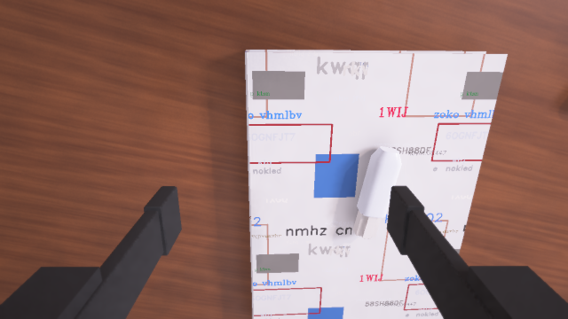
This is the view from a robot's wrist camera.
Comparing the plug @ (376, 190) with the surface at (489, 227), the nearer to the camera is the plug @ (376, 190).
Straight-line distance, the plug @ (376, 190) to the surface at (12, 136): 8 in.
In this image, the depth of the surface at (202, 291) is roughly 10 in.
